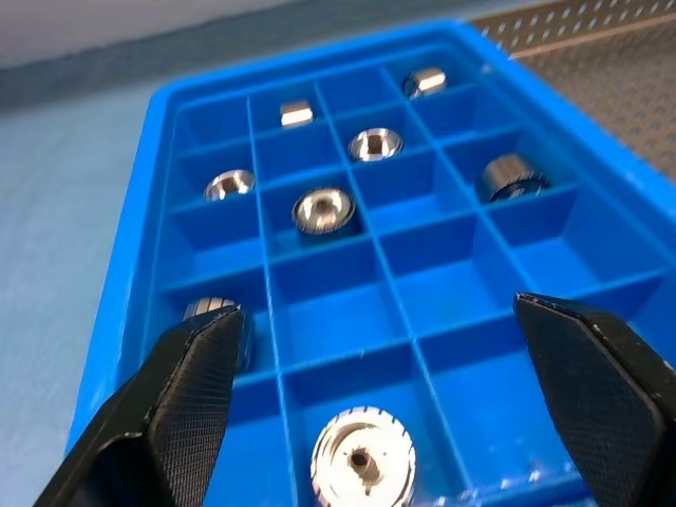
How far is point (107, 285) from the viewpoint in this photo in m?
0.169

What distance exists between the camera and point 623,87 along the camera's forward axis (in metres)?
0.317

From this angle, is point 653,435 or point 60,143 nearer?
point 653,435

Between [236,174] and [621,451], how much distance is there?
23.2 cm

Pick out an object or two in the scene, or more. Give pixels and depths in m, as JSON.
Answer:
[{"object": "roller", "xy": [361, 459], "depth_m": 0.139}]

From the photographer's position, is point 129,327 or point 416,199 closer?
point 129,327

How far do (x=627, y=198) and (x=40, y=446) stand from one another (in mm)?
281

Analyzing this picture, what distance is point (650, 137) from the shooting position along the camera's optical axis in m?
0.272

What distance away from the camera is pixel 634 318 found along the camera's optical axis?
0.178m

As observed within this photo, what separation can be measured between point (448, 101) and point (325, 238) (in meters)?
0.134

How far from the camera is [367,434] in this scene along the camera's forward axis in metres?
0.144

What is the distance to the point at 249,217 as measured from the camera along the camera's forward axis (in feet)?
0.778

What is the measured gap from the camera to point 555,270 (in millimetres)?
206

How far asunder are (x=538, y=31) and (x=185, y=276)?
36.0 centimetres

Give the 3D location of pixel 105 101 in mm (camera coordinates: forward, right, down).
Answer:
(423, -243, -162)

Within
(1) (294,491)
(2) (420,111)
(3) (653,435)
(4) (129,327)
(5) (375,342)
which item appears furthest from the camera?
(2) (420,111)

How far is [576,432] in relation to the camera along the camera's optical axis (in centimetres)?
8.0

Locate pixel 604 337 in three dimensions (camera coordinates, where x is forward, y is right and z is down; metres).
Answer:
(0.073, 0.046, 0.014)
